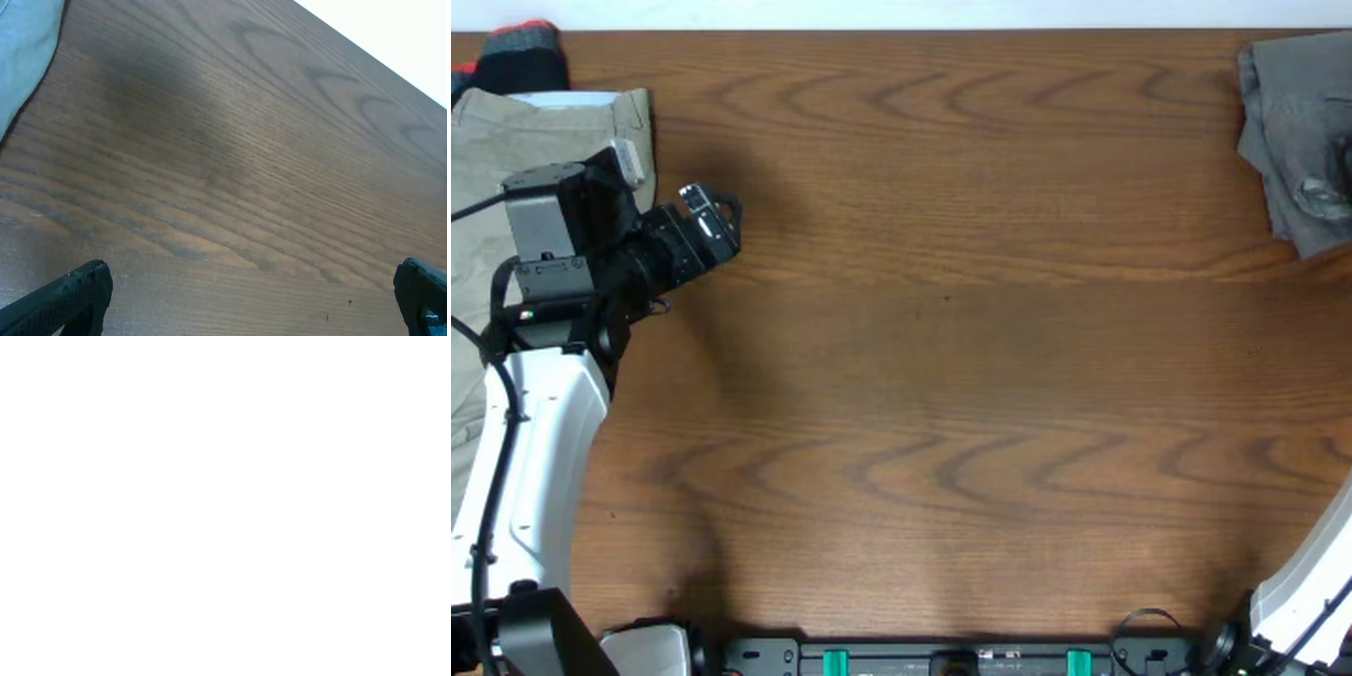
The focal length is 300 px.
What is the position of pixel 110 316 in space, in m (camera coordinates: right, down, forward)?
(-0.081, 0.108, 0.229)

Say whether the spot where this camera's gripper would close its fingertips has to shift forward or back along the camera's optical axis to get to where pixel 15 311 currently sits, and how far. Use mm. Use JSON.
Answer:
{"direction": "back", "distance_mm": 28}

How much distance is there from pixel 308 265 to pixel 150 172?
0.624 feet

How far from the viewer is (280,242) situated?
30.9 cm

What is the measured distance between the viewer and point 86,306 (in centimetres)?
8.7

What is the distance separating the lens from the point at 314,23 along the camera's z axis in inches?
16.41

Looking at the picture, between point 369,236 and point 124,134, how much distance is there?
31.5 cm

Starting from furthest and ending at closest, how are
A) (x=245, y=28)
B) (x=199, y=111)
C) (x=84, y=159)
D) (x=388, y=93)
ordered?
(x=388, y=93)
(x=245, y=28)
(x=199, y=111)
(x=84, y=159)

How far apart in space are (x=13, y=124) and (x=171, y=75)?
133 mm

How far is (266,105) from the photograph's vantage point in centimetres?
34.3

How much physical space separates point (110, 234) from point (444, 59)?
20.59 inches

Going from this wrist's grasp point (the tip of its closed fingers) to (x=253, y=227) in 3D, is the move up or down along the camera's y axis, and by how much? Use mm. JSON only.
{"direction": "down", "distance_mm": 25}

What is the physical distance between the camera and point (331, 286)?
1.071 feet

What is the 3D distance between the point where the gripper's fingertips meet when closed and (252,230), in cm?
20.6

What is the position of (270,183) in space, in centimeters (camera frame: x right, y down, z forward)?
(5.1, 1.6, 32.0)

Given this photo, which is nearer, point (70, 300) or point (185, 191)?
point (70, 300)

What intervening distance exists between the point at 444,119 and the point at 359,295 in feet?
1.363

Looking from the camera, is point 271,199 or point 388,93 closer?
point 271,199

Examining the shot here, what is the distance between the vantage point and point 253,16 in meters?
0.365

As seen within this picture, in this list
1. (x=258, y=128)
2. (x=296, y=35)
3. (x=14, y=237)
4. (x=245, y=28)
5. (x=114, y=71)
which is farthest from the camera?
(x=296, y=35)

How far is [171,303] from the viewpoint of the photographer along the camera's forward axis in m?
0.249

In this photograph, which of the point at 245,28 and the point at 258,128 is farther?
the point at 245,28

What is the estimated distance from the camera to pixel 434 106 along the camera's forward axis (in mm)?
534

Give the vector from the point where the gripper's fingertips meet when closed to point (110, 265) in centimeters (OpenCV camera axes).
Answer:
(-9.3, 3.9, 14.2)

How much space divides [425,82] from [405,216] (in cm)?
25.1

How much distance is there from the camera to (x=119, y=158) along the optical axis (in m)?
0.257

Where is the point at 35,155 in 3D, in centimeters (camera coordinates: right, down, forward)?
(-13.5, -0.9, 23.2)
